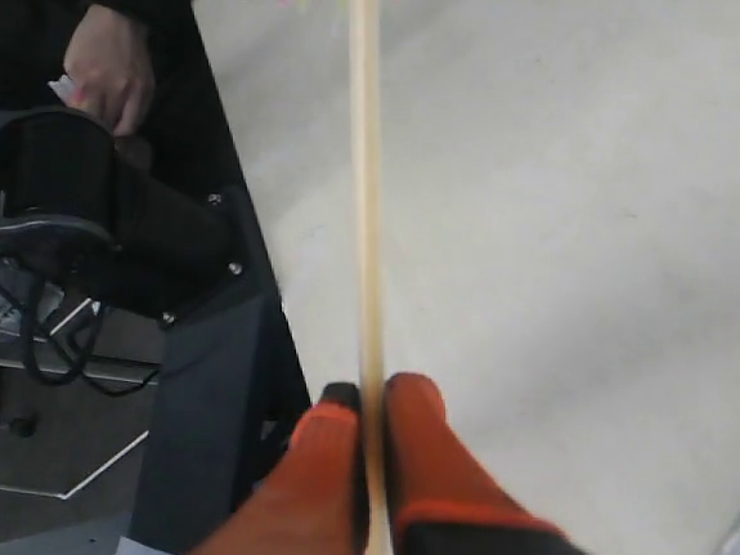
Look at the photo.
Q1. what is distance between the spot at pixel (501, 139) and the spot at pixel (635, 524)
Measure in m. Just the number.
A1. 0.255

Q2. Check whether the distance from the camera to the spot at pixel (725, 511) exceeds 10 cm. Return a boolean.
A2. true

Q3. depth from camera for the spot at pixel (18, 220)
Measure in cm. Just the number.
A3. 35.6

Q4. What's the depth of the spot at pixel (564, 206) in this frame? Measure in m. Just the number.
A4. 0.401

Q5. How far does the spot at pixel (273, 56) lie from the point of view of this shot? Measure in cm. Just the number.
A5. 62.4

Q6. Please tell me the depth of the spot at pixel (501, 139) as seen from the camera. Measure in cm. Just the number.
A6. 44.6

